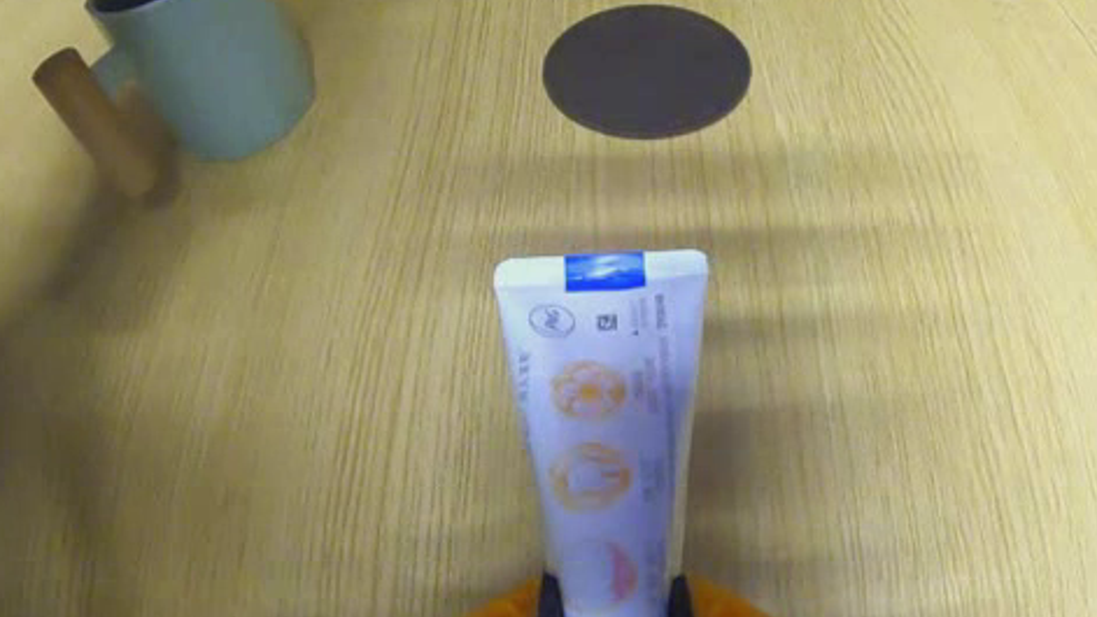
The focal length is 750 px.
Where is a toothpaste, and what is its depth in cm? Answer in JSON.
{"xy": [604, 408], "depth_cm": 11.2}
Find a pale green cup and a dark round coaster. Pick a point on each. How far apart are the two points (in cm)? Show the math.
Pale green cup: pixel (206, 40), depth ≈ 26.5 cm
Dark round coaster: pixel (646, 71), depth ≈ 33.0 cm
Offset across the image ≈ 18.4 cm
Depth offset = 33.0 - 26.5 = 6.5 cm
Straight-line distance = sqrt(offset across the image^2 + depth offset^2) = sqrt(18.4^2 + 6.5^2) = 19.5 cm
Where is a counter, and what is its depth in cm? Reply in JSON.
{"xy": [1021, 338], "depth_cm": 24.2}
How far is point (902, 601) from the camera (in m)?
0.195
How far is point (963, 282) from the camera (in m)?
0.258
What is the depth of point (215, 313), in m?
0.270
